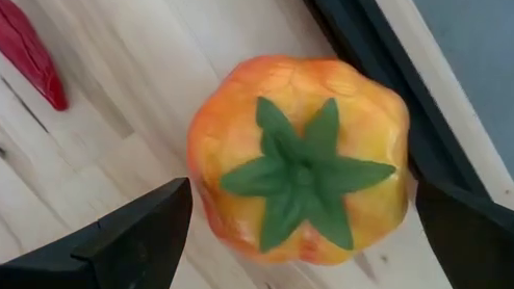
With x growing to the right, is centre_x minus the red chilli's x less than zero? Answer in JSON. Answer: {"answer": "no"}
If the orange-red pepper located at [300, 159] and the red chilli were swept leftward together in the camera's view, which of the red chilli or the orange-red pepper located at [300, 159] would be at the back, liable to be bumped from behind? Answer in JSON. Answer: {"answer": "the orange-red pepper"}
